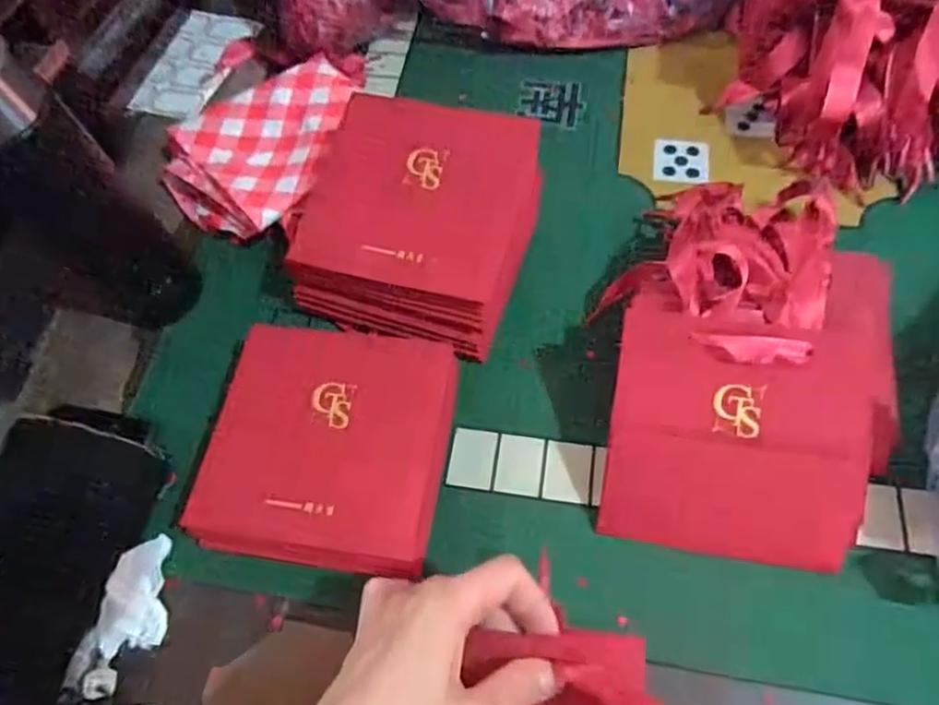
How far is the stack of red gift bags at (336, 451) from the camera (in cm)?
42.2
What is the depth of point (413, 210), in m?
0.42
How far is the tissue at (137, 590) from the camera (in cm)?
39.8
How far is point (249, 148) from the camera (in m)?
0.53
